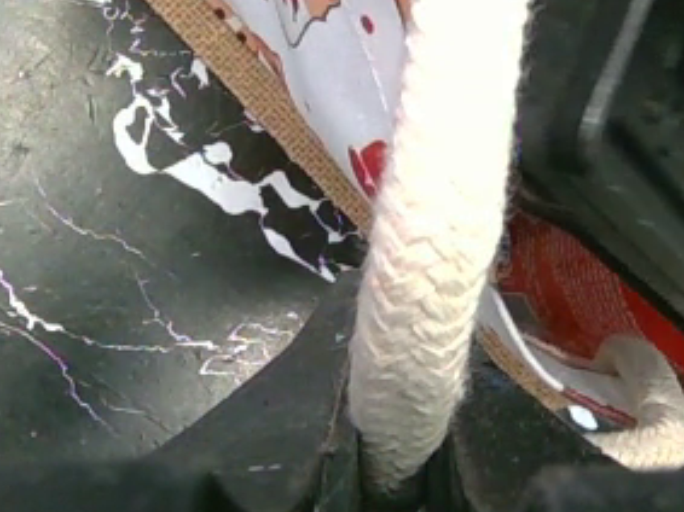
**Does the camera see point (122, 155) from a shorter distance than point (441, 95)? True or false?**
False

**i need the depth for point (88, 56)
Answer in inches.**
10.8

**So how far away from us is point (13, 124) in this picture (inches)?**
10.6

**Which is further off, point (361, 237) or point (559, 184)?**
point (361, 237)

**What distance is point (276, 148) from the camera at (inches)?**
11.4

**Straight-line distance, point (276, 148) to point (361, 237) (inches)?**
1.5

